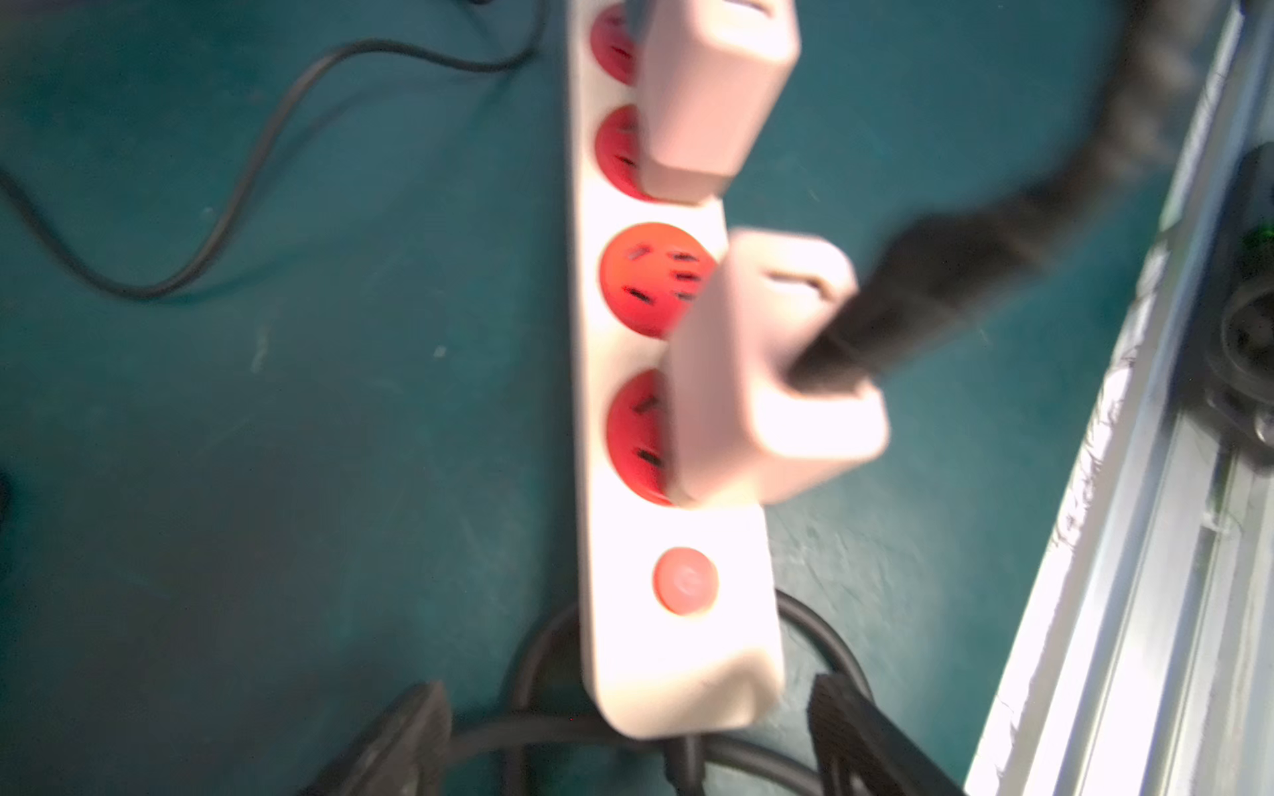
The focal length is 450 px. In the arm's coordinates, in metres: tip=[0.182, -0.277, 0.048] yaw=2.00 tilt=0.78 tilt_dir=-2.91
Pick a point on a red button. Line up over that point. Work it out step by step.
Red button: pixel (687, 584)
Spot straight below the gripper: (627, 672)
Error right in the image ≈ 0.015 m
Error up in the image ≈ 0.018 m
Image right, in the arm's axes = (cos(yaw), sin(yaw)) = (cos(2.00), sin(2.00)) = (-0.416, 0.909)
Image up, in the arm's axes = (-sin(yaw), cos(yaw)) = (-0.909, -0.416)
Move = error right * image right + error up * image up = 0.015 * (-0.416, 0.909) + 0.018 * (-0.909, -0.416) = (-0.023, 0.006) m
New position = tip + move = (0.182, -0.277) + (-0.023, 0.006) = (0.159, -0.271) m
Distance to move = sqrt((-0.023)^2 + 0.006^2) = 0.024 m
Lined up before the move (within 0.02 m)? 0.024 >= 0.02, so no
